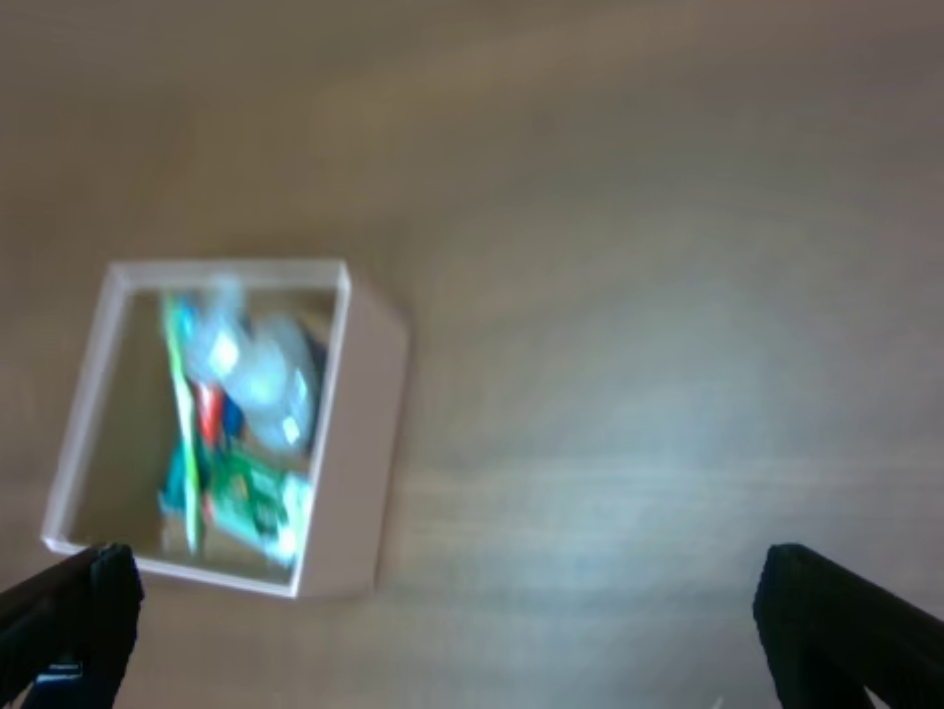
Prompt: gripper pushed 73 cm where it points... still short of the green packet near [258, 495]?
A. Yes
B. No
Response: B

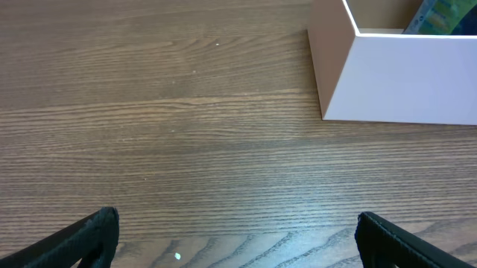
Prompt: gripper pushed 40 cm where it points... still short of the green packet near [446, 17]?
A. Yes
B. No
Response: B

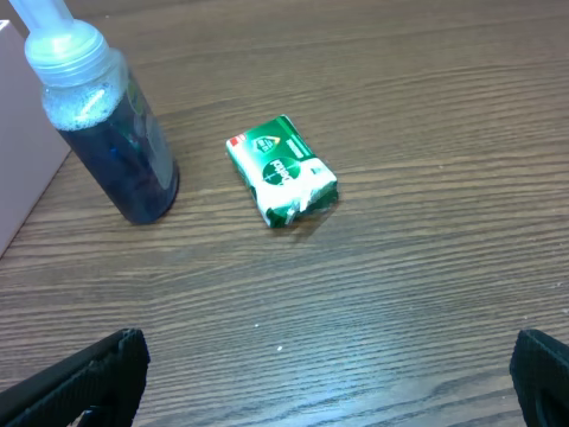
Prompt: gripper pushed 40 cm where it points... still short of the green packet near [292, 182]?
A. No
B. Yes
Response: A

